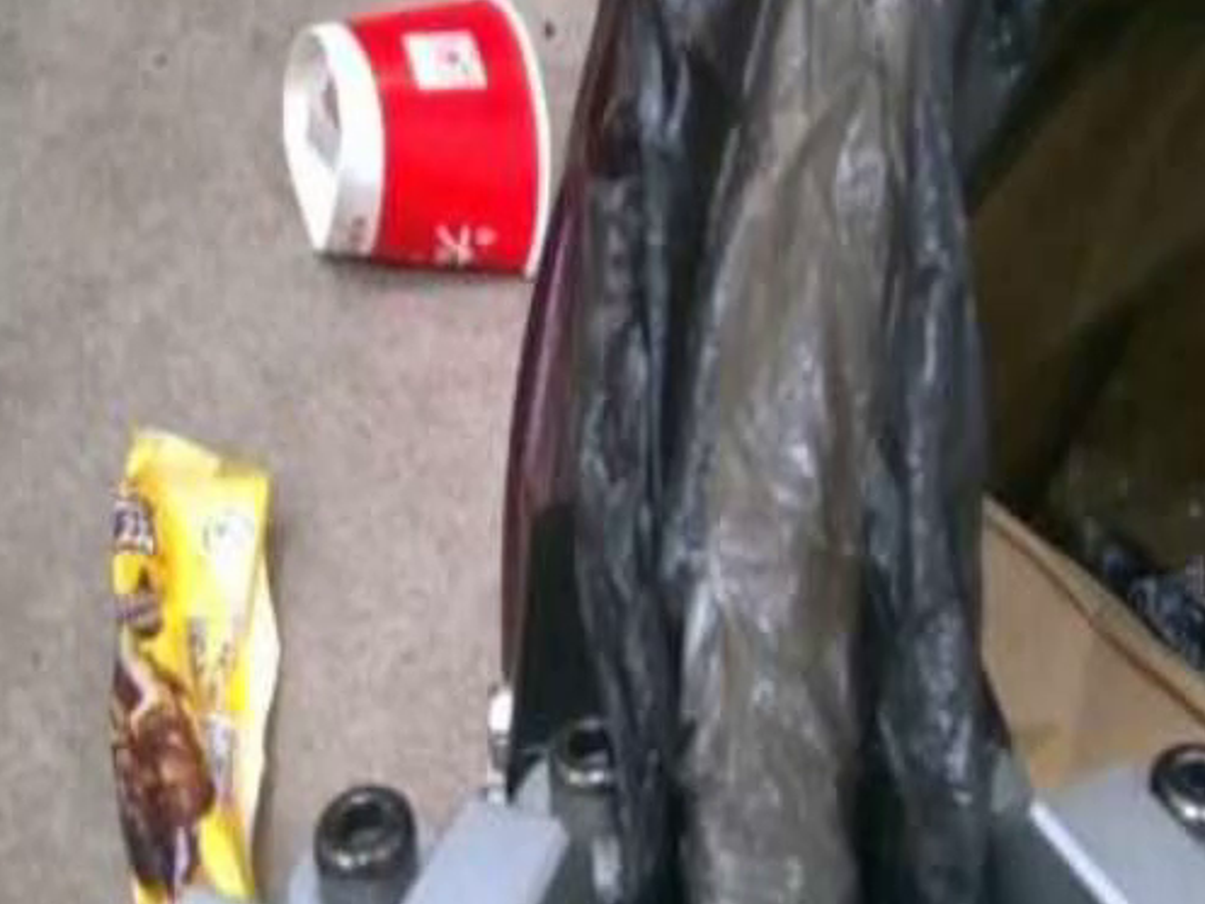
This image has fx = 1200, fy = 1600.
what depth is the yellow wrapper near (195, 670) at
A) 48.1 centimetres B) 76.1 centimetres
A)
how long is the thing, the red cup near (413, 107)
A) 7.2 centimetres B) 13.9 centimetres C) 3.7 centimetres
B)
If I'm looking through this camera, how far away is the red cup near (413, 107)?
A) 28.4 centimetres B) 58.2 centimetres
B)
how far is it the red cup near (413, 107) to the yellow wrapper near (195, 670)
A) 10.9 centimetres B) 22.7 centimetres
B)
